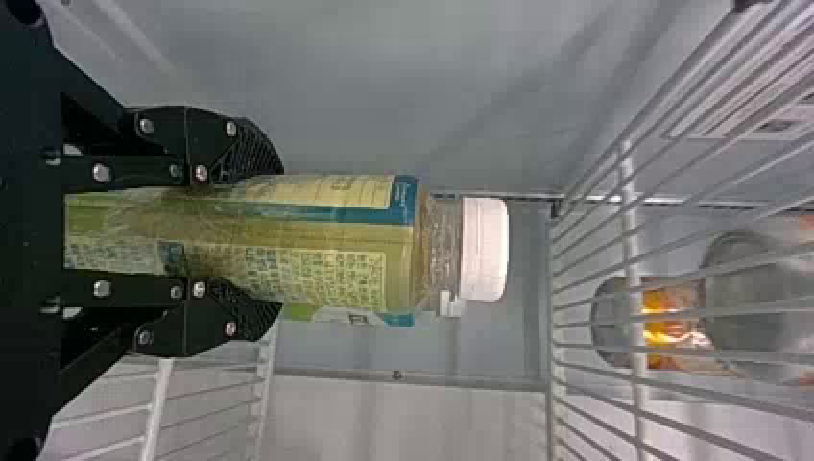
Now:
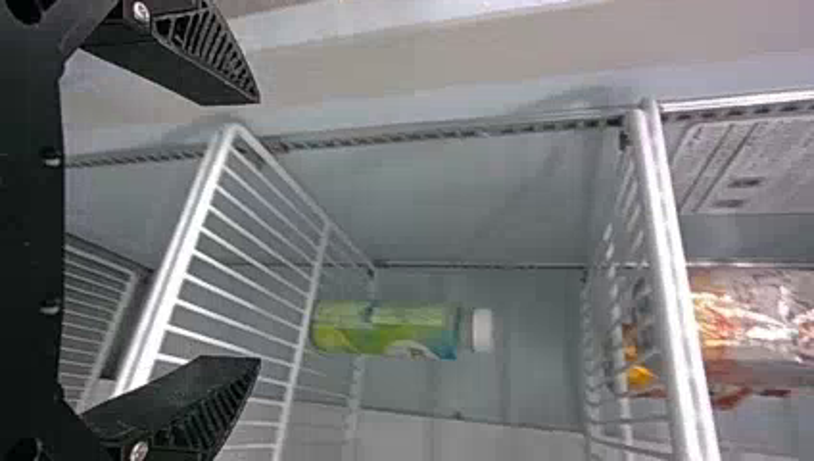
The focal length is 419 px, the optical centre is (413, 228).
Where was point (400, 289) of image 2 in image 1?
hidden
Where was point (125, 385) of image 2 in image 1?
out of view
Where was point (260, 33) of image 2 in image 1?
out of view
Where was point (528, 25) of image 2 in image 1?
out of view
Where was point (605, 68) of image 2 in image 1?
out of view
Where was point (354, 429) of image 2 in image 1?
[266, 399]
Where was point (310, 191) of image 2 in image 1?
[183, 65]
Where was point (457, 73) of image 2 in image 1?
out of view
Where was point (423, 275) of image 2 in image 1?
hidden
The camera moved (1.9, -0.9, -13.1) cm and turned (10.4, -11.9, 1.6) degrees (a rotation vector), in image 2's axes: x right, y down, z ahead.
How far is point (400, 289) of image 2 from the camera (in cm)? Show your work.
Same point in image 1: hidden, so can't triangulate
Depth ≈ 59.5 cm
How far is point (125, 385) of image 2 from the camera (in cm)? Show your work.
Same point in image 1: out of view, so can't triangulate
Depth ≈ 23.0 cm
